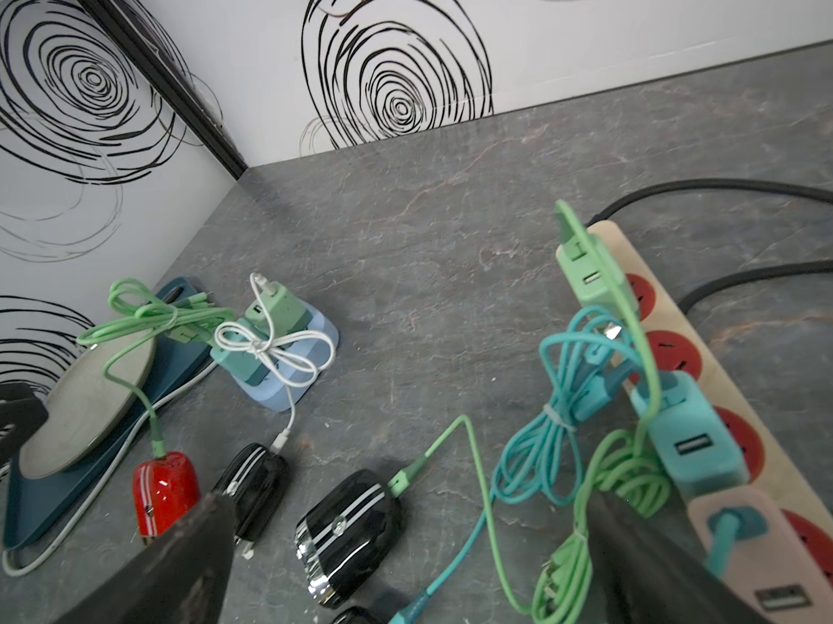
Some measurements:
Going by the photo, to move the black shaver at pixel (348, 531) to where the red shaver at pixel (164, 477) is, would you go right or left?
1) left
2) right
1
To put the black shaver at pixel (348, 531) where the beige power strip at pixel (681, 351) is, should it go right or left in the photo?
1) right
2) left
1
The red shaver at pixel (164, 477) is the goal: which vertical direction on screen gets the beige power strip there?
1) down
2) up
1
